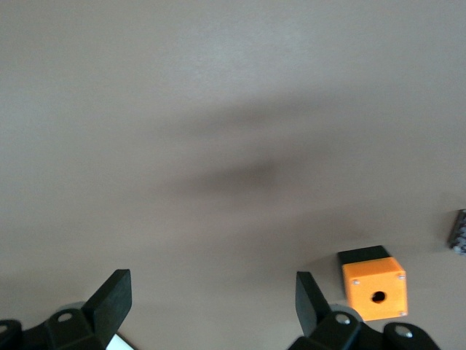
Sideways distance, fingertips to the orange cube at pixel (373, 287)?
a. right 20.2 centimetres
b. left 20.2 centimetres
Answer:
a
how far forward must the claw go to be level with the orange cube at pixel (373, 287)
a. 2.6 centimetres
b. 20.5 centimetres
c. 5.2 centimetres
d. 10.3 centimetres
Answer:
b
